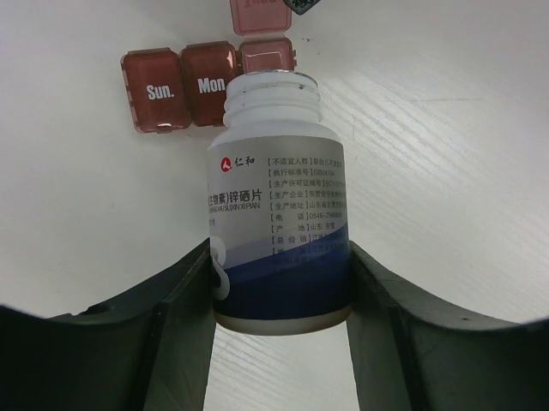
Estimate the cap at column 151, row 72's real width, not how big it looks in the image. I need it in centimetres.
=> Probably around 2.9 cm.
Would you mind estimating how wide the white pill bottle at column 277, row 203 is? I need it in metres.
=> I'd estimate 0.046 m.
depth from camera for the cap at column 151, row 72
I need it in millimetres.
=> 168 mm, roughly.
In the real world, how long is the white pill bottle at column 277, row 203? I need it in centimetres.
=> I'd say 8.4 cm.
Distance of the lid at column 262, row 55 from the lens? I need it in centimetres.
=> It's about 17.2 cm away.
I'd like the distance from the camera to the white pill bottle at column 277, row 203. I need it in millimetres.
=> 100 mm or so.
